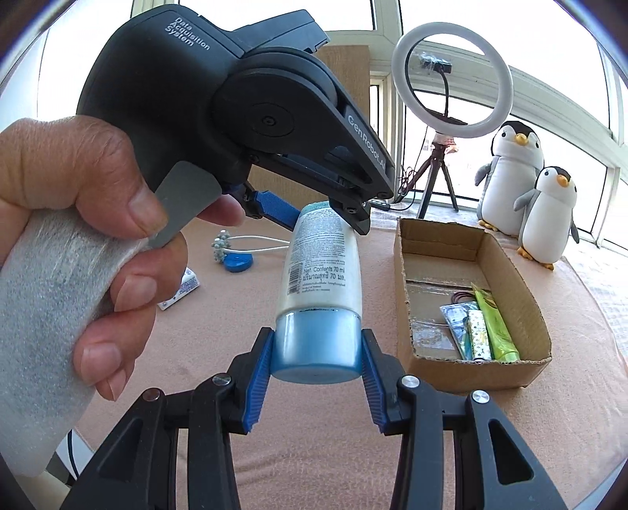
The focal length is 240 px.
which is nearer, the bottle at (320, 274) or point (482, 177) the bottle at (320, 274)
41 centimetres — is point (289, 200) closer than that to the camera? nope
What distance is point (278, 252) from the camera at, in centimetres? 41.9 centimetres
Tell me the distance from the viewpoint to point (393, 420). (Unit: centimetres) 6.1 centimetres
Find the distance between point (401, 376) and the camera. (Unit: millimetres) 77 millimetres
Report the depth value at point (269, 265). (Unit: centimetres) 38.7 centimetres
